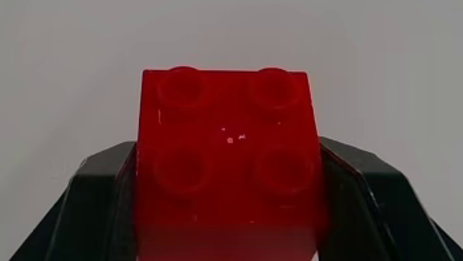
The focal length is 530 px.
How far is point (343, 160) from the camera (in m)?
0.080
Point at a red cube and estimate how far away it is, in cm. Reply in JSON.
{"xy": [230, 179], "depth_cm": 8.5}
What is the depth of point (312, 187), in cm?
8.4
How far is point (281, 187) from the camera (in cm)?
8.1
